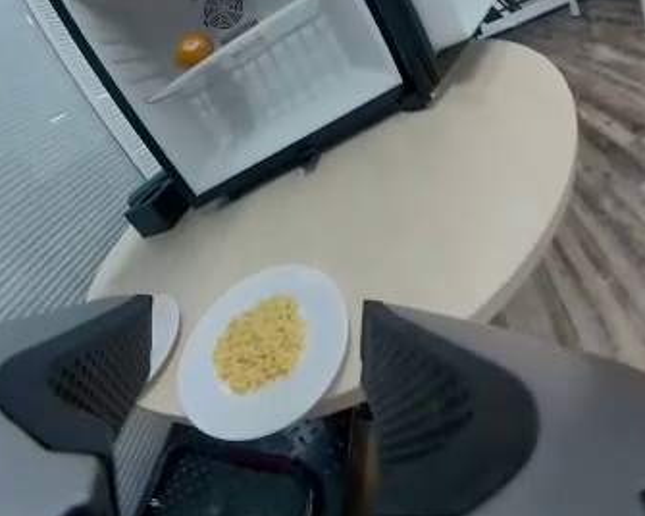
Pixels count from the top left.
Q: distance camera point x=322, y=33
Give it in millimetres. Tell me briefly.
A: Around 476 mm.
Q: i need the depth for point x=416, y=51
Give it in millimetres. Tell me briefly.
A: Around 326 mm.
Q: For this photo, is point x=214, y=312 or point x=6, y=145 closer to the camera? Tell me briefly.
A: It's point x=214, y=312.
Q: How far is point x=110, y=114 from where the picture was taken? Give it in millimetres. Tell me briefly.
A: I'd estimate 816 mm.
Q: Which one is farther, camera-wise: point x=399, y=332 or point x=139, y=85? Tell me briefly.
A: Point x=139, y=85 lies farther out.
